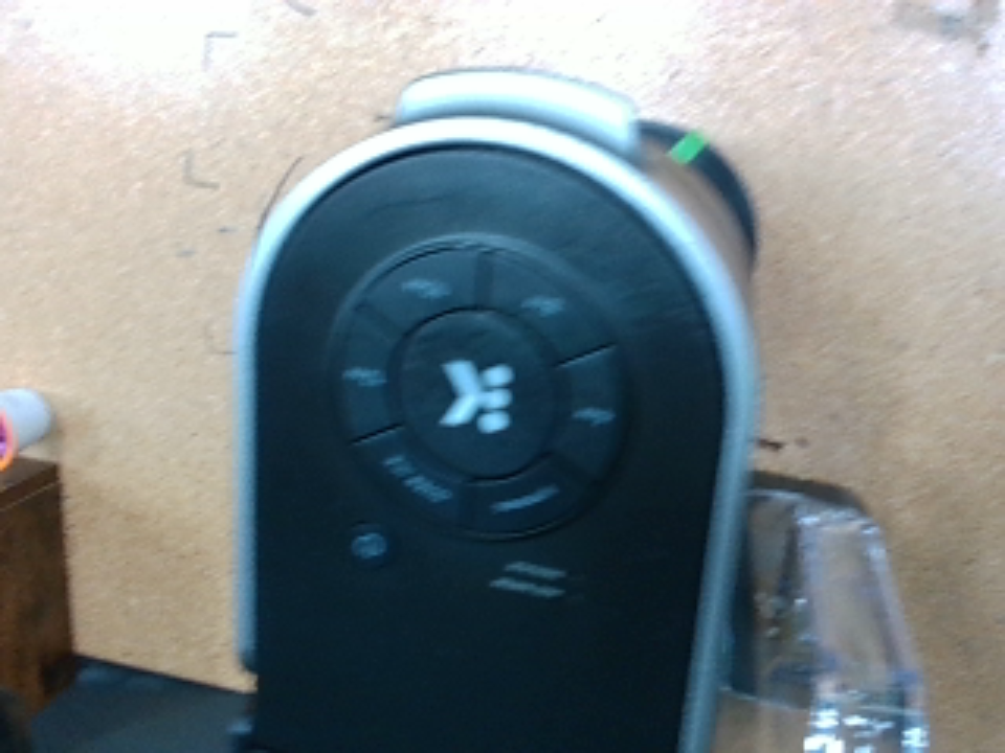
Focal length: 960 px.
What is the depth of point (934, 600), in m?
0.511
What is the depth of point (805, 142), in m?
0.469
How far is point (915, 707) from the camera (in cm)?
25.5
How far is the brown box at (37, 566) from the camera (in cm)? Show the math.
Physical size ≈ 16.5 cm
Edge pixels: (37, 462), (37, 710)
Apparent size = 710 − 462 = 248 px
Distance from the camera = focal length × physical size ÷ apparent size = 960 × 16.5 ÷ 248 = 63.9 cm
